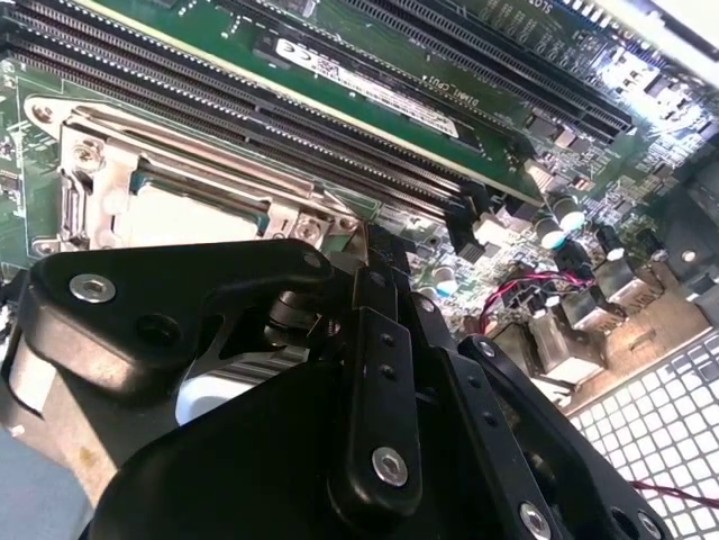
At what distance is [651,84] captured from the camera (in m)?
0.123

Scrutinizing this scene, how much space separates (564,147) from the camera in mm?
136

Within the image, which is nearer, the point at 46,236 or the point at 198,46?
the point at 198,46

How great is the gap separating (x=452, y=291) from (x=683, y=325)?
0.080 m

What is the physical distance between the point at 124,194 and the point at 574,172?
0.467ft

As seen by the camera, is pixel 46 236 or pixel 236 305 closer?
pixel 236 305

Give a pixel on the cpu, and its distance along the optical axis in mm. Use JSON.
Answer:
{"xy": [167, 214], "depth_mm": 141}

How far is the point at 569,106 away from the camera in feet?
0.385

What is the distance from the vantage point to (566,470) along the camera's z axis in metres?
0.087

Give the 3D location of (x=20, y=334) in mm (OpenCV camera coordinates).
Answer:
(-53, 10, 69)

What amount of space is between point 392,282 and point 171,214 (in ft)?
0.244

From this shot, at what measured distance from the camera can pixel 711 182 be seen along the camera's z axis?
140 millimetres

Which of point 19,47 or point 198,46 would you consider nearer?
point 198,46

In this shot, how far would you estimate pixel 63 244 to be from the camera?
0.504ft

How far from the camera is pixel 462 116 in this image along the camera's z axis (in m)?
0.123

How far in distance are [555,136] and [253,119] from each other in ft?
0.291

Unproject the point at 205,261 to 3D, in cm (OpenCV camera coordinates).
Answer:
(-3.1, -0.2, 9.0)

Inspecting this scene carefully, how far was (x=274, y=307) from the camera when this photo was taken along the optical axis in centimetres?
10.5
